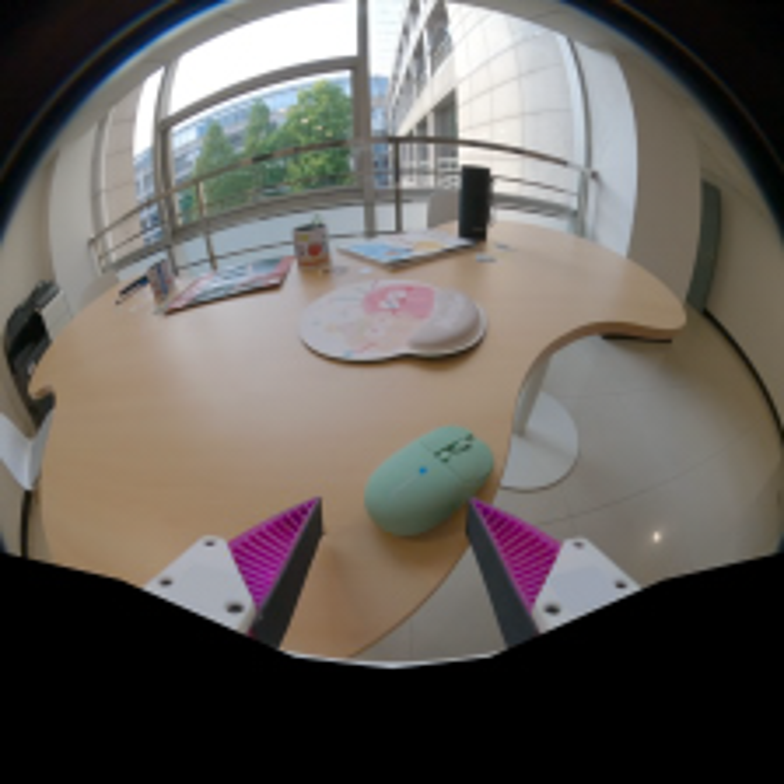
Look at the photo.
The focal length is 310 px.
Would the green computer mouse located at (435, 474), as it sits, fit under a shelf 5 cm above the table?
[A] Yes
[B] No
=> [A]
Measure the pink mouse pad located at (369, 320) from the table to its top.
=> 2.1 cm
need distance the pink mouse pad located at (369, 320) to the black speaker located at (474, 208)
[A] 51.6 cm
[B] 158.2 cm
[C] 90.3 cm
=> [A]
